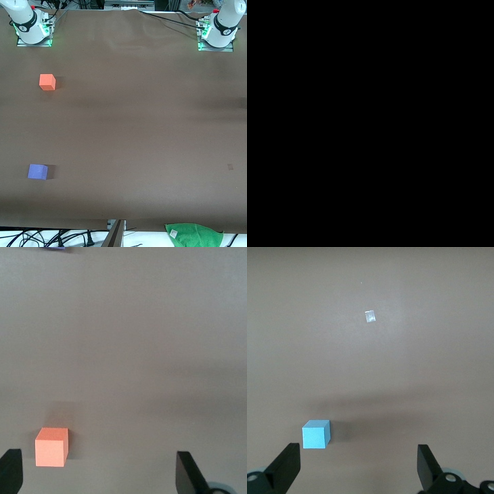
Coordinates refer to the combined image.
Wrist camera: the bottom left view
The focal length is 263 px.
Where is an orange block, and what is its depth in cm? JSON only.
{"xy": [51, 447], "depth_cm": 55.7}
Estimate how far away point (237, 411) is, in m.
0.61
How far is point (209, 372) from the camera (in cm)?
58.6
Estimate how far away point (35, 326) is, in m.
0.55
